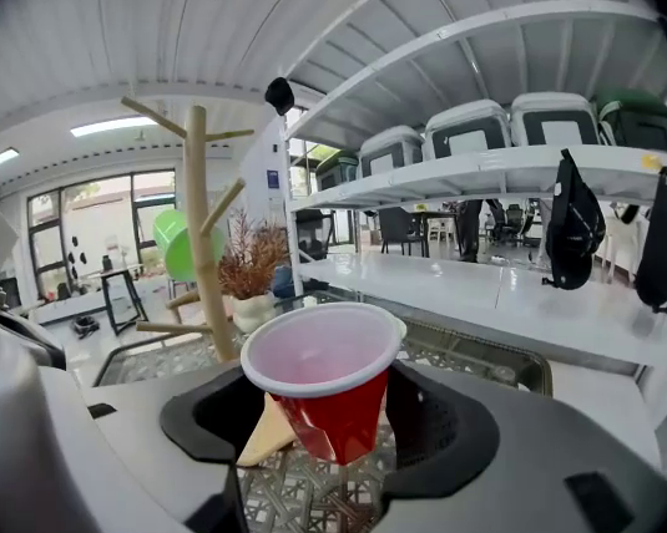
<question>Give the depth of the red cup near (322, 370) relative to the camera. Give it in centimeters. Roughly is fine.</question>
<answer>Estimated at 10cm.</answer>
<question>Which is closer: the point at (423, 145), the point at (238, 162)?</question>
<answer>Looks like the point at (423, 145).</answer>
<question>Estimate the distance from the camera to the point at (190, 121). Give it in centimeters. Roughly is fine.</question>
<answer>About 12cm from the camera.</answer>
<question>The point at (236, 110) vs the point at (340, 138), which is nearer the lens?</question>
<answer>the point at (340, 138)</answer>
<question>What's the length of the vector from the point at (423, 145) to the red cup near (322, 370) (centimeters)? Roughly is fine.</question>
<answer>Estimated: 77cm.</answer>
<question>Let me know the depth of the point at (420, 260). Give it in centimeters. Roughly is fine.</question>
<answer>I'd estimate 103cm.</answer>
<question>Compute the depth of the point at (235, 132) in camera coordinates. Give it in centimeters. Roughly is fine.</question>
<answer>Roughly 17cm.</answer>
